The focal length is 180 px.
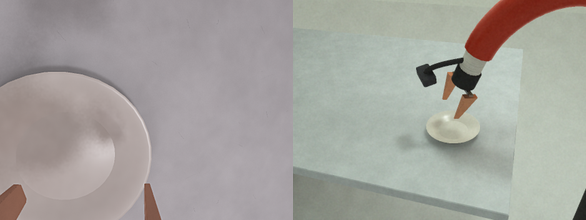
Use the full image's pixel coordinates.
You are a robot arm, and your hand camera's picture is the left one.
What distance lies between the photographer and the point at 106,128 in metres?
0.173

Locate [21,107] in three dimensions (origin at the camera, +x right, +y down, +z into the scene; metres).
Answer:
(-0.104, -0.002, 0.143)

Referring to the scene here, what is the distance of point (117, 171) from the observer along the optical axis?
0.590 ft

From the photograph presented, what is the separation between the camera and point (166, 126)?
7.78 inches

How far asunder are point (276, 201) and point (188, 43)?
0.271 m

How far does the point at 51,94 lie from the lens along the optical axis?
5.82 inches

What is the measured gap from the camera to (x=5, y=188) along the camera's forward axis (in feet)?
0.483

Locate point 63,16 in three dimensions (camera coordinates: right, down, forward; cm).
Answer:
(-7.2, -8.1, 15.5)

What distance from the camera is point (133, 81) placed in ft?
0.592

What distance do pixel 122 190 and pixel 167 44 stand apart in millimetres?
158

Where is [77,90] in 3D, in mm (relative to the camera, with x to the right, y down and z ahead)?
(-60, -17, 152)

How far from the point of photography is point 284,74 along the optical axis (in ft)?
0.782

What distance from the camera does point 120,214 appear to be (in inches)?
6.82

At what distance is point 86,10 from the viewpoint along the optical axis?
0.160 m
